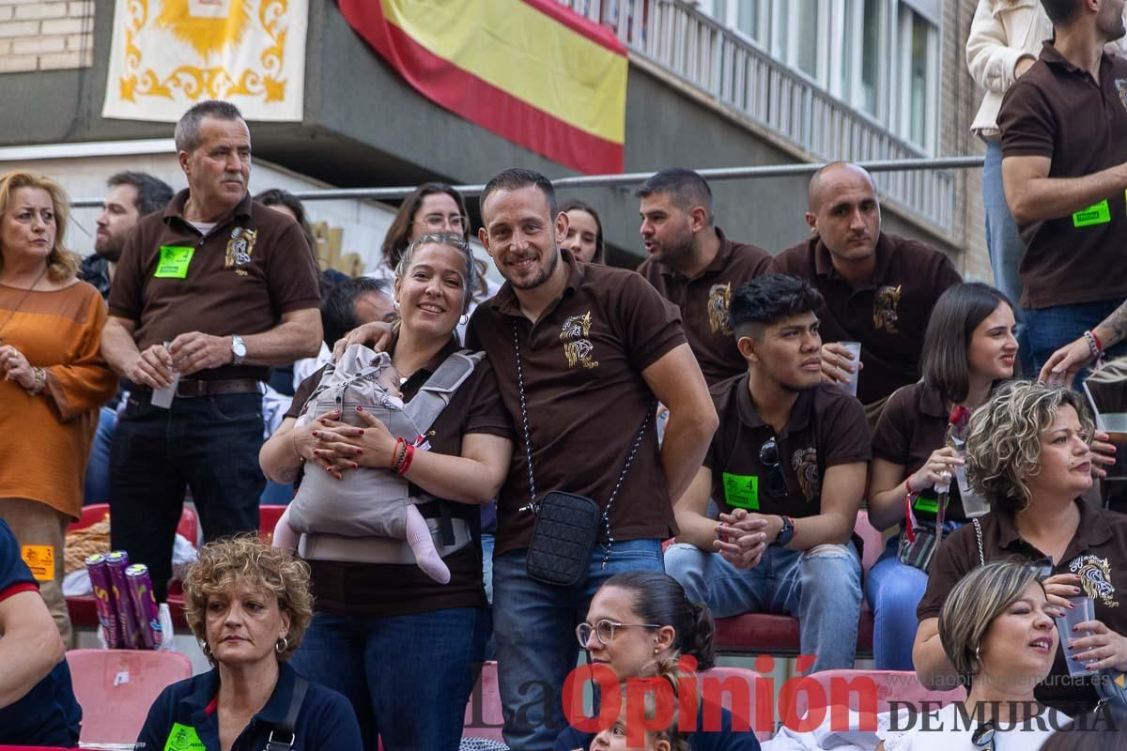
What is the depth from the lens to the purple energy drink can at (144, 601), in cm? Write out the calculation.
Edge pixels: (135, 563), (156, 650)
Actual span across the view ≈ 30.8 cm
Apparent span = √((156 - 135)² + (650 - 563)²) = 89 px
Focal length ≈ 3340 px
Depth = focal length · actual span / apparent span = 3340 · 30.8 / 89 = 1155.9 cm
